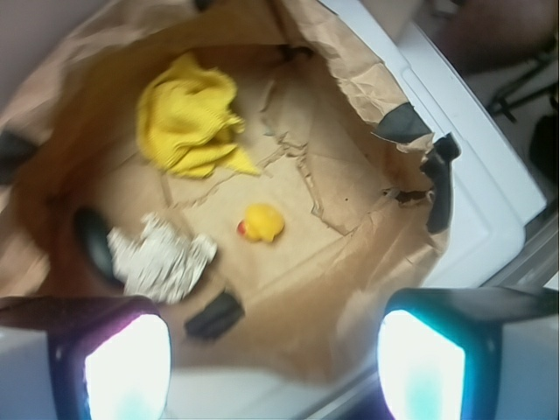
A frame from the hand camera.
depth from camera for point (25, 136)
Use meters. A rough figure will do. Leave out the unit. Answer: 0.15
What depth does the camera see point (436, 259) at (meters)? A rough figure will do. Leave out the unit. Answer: 0.12
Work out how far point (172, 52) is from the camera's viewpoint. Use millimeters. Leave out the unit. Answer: 212
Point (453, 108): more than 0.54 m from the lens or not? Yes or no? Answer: no
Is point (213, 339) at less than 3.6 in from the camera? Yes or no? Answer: no
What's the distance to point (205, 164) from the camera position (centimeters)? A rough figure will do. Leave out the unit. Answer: 24
